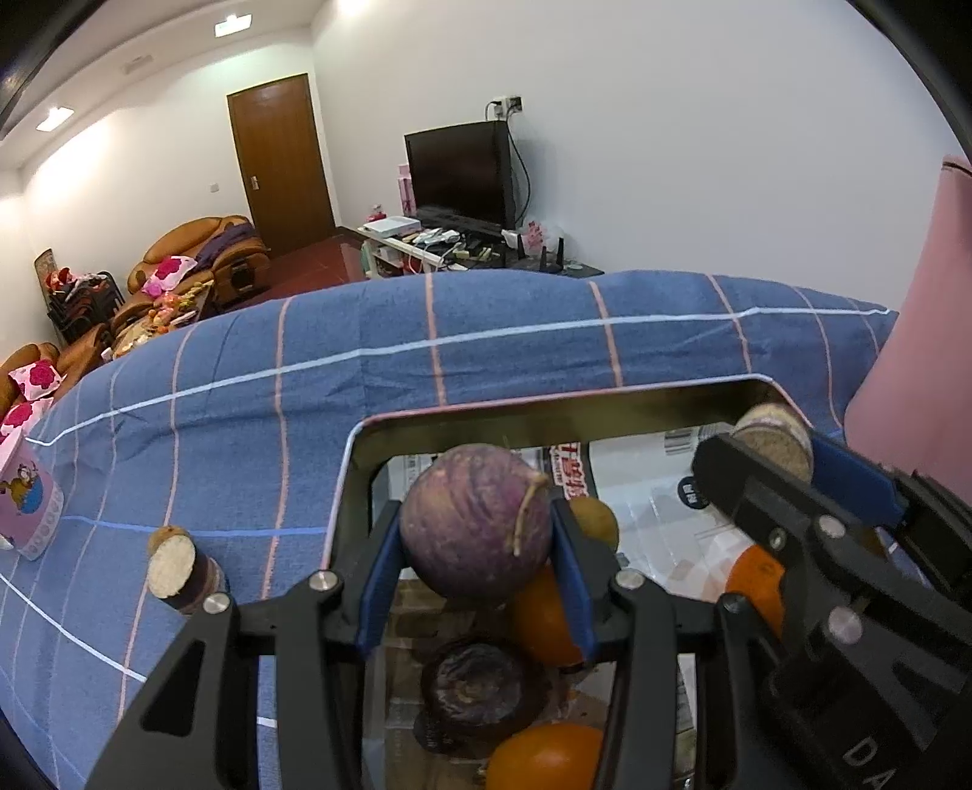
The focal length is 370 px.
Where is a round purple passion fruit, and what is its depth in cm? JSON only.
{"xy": [468, 511], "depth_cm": 9.0}
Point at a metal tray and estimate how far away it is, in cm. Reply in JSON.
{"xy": [547, 414], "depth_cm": 15.2}
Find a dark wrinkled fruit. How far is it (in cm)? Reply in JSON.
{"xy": [480, 687], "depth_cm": 8.7}
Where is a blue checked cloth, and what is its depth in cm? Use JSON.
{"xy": [243, 395], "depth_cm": 18.4}
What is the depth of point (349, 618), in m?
0.068
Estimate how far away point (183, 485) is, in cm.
17.4
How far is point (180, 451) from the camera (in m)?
0.182
